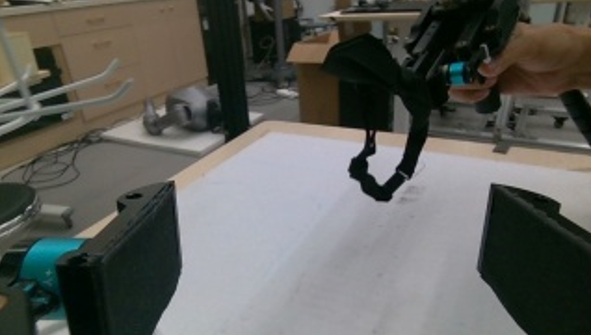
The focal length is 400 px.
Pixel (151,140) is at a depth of 247.0cm.
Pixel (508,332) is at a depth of 31.0cm.
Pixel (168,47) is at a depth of 316.5cm.
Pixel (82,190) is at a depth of 197.8cm.
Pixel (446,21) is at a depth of 33.4cm.
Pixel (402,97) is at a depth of 27.3cm.
